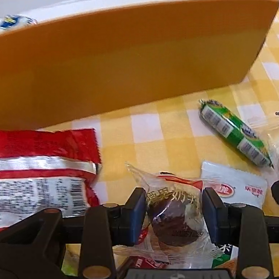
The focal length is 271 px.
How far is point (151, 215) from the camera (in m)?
0.134
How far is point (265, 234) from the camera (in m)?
0.079
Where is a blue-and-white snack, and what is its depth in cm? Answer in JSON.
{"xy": [11, 21], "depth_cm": 22.1}
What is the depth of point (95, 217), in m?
0.090
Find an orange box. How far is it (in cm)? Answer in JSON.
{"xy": [103, 59], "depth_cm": 19.8}
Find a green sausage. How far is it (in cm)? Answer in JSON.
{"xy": [234, 136], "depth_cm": 24.4}
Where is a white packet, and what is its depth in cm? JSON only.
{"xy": [236, 187], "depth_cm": 22.7}
